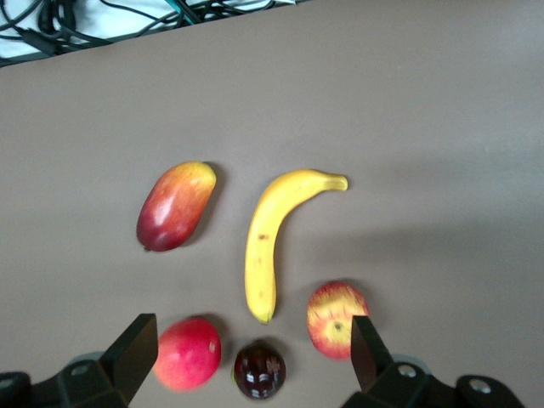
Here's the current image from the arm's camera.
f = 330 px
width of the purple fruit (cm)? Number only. 5.9
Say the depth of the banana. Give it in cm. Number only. 35.9
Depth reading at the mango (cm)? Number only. 35.9
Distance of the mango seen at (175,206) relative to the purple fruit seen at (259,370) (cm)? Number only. 20.2
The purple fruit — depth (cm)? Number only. 35.9
